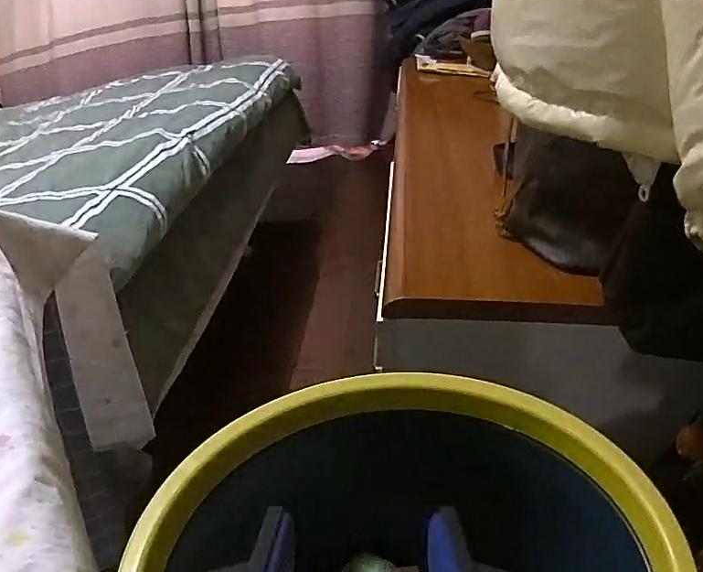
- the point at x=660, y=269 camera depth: 34cm.
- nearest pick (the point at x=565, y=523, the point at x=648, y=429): The point at x=565, y=523.
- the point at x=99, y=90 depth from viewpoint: 201cm.
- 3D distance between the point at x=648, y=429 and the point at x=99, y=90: 219cm.
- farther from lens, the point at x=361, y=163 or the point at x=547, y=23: The point at x=361, y=163.
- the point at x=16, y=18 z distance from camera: 253cm.
